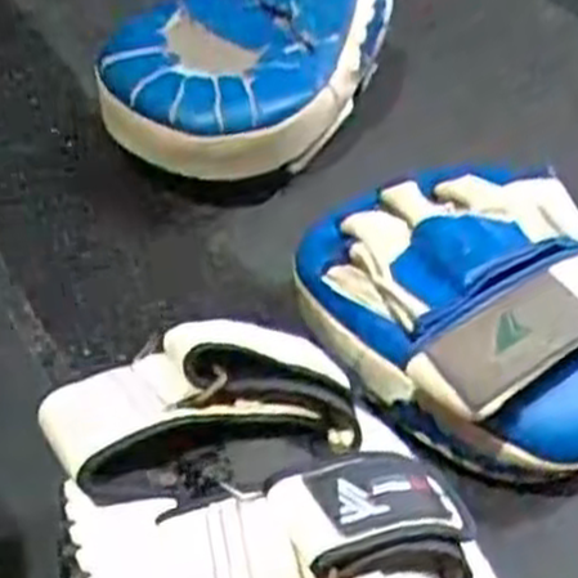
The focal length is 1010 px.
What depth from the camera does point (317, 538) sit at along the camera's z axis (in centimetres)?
40.6

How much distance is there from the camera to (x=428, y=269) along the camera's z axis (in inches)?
23.94

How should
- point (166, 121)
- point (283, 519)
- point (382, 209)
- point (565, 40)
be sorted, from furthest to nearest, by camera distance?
point (565, 40) > point (166, 121) > point (382, 209) > point (283, 519)

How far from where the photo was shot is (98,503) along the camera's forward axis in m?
0.477

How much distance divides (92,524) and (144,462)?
0.039m

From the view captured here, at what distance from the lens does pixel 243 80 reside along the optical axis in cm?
80.9

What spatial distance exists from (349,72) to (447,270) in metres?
0.300

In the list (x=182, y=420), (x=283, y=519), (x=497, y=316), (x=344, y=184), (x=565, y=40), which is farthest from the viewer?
(x=565, y=40)

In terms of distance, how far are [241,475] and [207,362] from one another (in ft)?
0.208

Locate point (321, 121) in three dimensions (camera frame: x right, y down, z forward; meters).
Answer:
(0.026, -0.135, 0.846)

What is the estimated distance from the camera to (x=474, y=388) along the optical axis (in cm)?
54.2

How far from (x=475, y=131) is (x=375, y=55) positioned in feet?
0.685

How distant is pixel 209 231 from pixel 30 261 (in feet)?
0.474

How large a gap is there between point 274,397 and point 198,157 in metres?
0.320

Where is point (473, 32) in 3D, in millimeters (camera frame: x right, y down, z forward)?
(172, -237, 976)

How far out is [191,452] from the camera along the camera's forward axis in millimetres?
500

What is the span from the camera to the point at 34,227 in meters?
0.813

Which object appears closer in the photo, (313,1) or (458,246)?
(458,246)

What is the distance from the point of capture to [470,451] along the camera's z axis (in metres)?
0.598

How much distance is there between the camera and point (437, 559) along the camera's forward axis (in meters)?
0.435

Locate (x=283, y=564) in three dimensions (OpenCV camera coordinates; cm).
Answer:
(-0.2, 11.3, 40.7)

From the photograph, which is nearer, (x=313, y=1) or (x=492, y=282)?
(x=492, y=282)

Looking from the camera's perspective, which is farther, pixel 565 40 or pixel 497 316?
pixel 565 40
